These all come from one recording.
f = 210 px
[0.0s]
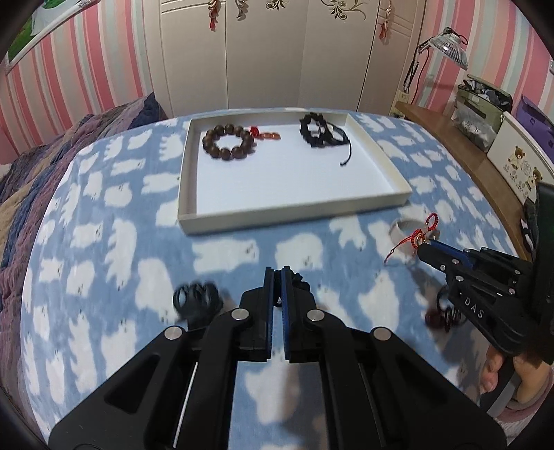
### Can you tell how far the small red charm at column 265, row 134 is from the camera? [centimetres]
I'd estimate 37.9 cm.

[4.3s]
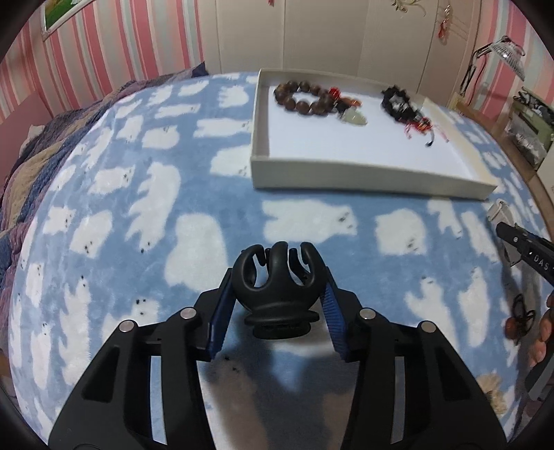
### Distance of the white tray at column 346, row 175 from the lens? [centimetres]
It's roughly 17.6 cm from the lens.

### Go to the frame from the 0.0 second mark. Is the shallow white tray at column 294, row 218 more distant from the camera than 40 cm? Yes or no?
no

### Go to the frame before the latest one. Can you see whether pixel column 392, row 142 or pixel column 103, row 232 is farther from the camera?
Farther: pixel column 392, row 142

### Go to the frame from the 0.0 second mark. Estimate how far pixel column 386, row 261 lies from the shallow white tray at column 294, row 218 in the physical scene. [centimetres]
Just about 13.4 cm.

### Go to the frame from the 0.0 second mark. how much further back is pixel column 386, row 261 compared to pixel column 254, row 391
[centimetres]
About 9.5 cm further away.

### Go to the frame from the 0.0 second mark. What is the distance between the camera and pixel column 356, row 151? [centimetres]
Depth: 38.9 cm.

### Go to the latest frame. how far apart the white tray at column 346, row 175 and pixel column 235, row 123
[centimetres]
Around 16.2 cm.

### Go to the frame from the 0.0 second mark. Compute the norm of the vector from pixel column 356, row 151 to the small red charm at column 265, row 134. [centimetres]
About 18.2 cm apart.

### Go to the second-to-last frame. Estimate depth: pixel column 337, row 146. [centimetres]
The depth is 39.1 cm.

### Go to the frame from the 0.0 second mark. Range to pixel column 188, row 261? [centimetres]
That's 23.2 cm.

